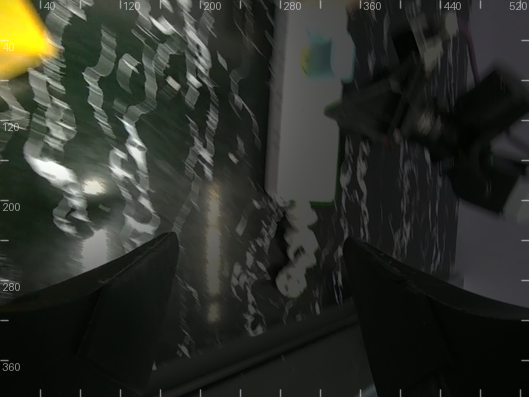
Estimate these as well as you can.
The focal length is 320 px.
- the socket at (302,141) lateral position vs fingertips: 1.6 in to the right
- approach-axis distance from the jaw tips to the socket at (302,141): 7.8 in
